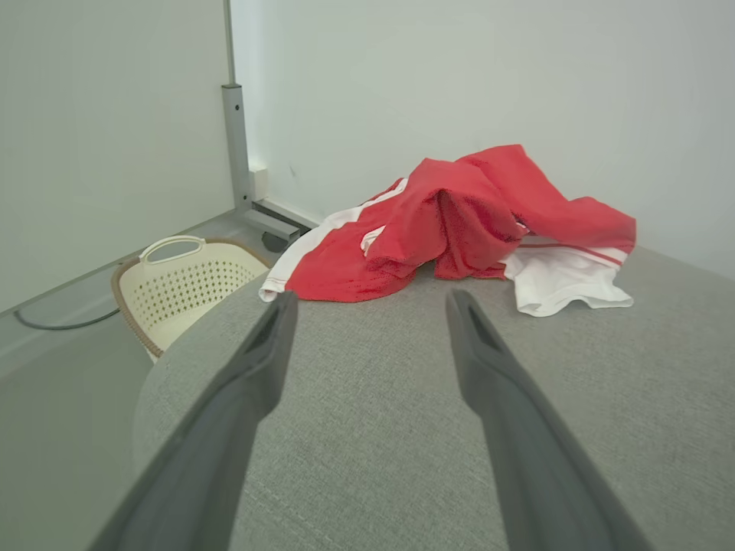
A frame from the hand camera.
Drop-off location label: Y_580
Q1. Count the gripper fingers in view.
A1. There are two gripper fingers.

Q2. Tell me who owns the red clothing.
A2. Can't tell from the photo.

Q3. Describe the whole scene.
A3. Crumpled red and white fabric lies on a grey surface with a rounded edge, in front of pale walls. A cream container with holes in its sides sits lower down to the left. Two grey gripper fingers reach in from the bottom of the view.

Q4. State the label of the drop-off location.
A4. Y_580

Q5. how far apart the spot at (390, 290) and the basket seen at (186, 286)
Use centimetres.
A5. 60.4

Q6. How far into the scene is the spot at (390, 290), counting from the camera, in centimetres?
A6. 33.4

